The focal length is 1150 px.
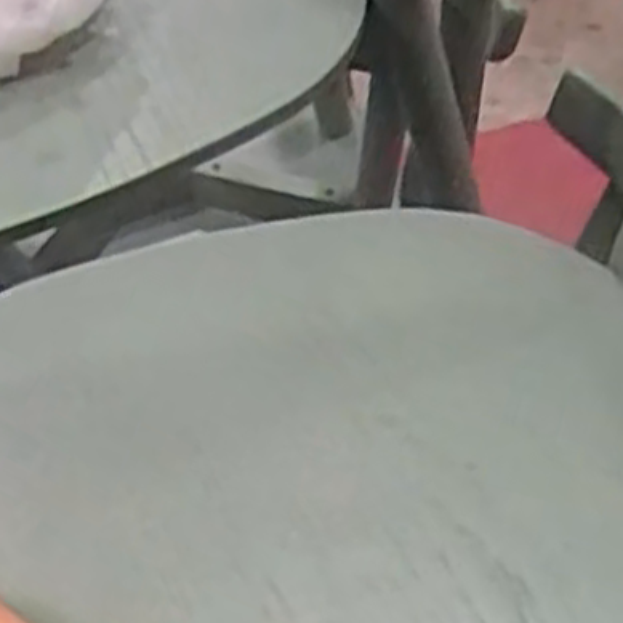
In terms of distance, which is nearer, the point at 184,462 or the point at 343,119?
the point at 184,462

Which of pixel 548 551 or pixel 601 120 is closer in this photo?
pixel 548 551

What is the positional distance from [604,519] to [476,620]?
79 mm

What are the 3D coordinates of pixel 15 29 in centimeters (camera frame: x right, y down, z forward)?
(-19.4, -18.5, 73.6)

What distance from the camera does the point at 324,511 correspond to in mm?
574

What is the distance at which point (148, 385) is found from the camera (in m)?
0.606

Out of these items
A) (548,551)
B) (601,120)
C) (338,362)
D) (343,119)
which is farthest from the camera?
(343,119)

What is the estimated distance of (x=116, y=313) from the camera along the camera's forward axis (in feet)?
2.061

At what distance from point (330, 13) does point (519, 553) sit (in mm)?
448

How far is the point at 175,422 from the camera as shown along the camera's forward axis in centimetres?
59.4

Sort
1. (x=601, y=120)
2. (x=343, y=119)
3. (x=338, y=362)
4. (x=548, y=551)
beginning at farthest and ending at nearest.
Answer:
1. (x=343, y=119)
2. (x=601, y=120)
3. (x=338, y=362)
4. (x=548, y=551)

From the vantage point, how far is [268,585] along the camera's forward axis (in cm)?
54.8

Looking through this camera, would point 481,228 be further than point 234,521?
Yes

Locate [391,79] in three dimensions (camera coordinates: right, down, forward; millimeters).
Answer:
(63, -186, 925)

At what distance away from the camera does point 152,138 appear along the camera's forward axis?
0.691 m

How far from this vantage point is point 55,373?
1.990 feet

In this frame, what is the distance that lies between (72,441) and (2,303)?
0.313ft

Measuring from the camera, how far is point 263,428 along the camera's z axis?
0.599m

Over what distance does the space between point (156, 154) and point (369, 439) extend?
0.214 meters

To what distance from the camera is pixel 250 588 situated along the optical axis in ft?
1.789

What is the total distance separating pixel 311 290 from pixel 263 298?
2.7cm

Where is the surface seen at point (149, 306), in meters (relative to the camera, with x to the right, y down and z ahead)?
(-0.089, -0.003, 0.631)

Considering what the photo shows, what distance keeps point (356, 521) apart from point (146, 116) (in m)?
0.295
